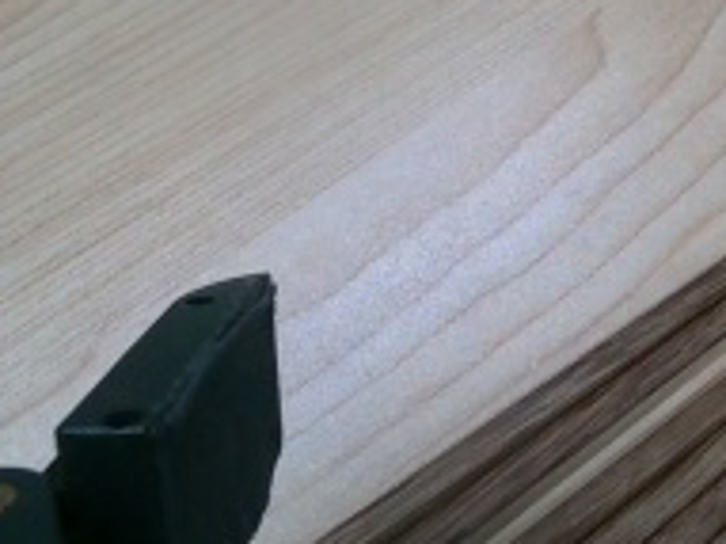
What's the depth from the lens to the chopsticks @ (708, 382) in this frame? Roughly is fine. 15 cm.
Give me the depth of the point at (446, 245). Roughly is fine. 16 cm.
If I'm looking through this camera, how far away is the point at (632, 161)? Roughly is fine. 17 cm.
